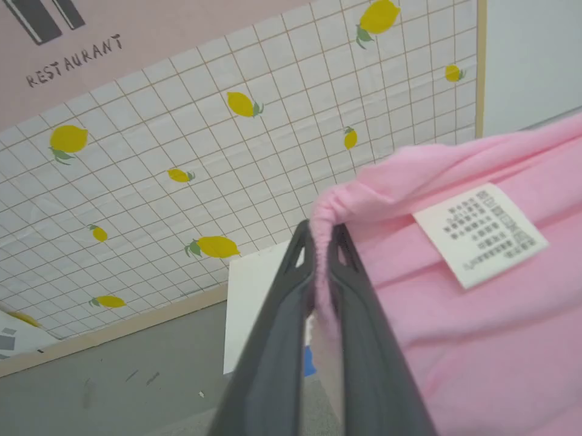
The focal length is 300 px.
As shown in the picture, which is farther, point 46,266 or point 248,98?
point 46,266

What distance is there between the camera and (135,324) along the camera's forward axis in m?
0.894

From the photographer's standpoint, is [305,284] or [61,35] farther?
[61,35]

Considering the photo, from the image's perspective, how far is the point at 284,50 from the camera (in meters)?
0.502

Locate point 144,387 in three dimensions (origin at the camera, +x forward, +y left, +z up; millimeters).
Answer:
(791, 380, -442)

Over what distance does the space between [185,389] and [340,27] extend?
86.4cm

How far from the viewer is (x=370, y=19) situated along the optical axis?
19.17 inches

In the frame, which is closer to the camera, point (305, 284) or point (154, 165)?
point (305, 284)

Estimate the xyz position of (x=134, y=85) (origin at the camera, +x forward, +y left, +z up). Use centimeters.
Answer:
(50.4, 26.5, 22.6)

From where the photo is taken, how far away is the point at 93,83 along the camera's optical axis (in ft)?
1.618

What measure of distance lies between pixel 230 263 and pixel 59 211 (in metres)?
0.383

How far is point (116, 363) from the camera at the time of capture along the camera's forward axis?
0.872m

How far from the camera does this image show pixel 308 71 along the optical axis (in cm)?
52.7

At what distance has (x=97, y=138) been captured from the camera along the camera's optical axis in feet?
1.802

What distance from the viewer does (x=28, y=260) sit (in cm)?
69.3

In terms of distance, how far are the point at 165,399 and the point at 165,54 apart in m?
0.768

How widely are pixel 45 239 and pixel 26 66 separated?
1.216 feet

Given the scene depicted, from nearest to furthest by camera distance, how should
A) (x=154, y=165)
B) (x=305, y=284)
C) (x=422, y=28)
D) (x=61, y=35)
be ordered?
1. (x=305, y=284)
2. (x=61, y=35)
3. (x=422, y=28)
4. (x=154, y=165)

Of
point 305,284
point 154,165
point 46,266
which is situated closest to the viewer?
point 305,284

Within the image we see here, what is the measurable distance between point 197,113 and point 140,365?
71.0cm

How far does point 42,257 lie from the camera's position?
693 mm

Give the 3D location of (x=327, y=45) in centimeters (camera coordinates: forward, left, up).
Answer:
(50.5, -6.4, 30.5)

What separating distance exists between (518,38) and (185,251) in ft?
3.300
